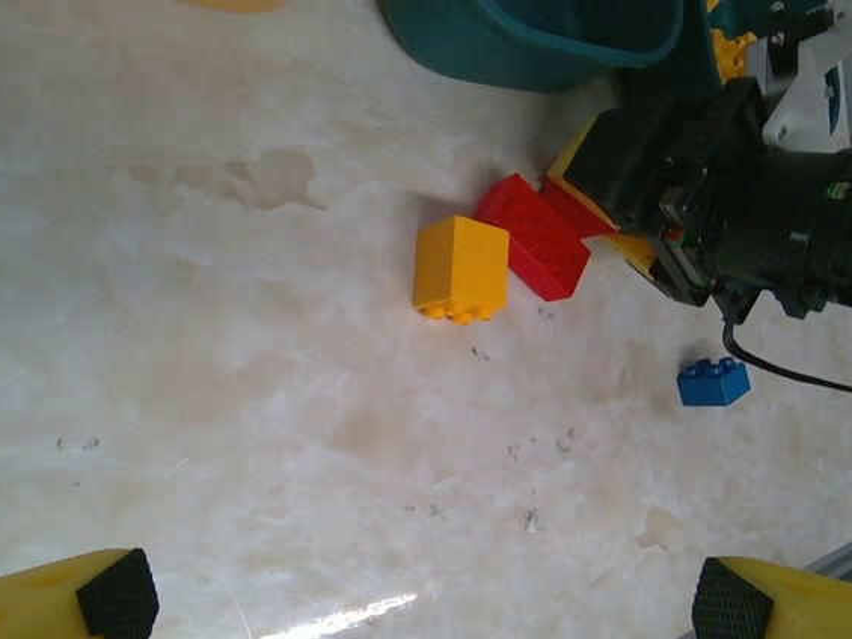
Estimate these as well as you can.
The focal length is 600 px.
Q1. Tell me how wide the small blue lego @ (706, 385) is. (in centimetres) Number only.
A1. 2.8

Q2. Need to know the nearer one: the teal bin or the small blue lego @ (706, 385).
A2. teal bin

